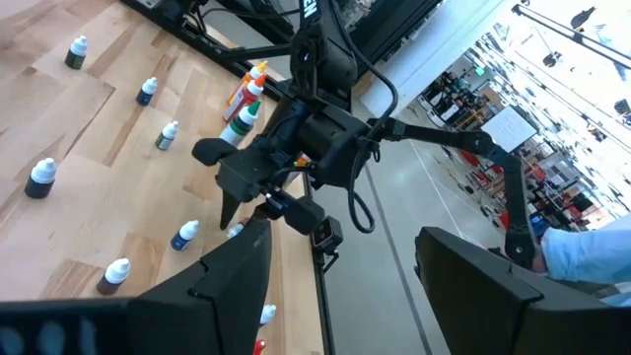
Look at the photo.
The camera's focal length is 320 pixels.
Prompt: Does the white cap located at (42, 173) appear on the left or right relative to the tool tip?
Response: Left.

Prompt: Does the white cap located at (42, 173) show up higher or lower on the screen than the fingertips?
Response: Higher.

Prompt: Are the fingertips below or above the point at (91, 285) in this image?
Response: Above.

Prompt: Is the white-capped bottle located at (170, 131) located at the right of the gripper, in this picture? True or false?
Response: False.

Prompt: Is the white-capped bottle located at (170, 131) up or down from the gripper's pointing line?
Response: Down.

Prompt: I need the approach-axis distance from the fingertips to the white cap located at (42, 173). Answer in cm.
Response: About 17.7 cm.

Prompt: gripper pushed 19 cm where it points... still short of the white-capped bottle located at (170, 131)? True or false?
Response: True.

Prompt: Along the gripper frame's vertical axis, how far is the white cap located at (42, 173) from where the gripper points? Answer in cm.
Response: Down 3.7 cm.

